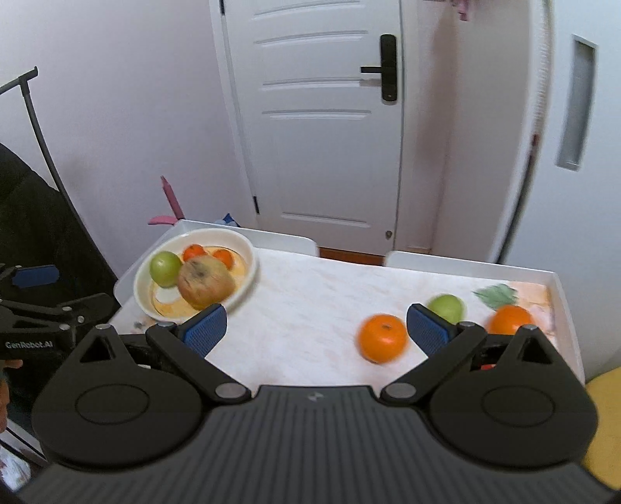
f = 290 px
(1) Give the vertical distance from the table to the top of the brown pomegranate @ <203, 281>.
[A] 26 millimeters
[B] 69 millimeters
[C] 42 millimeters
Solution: [B]
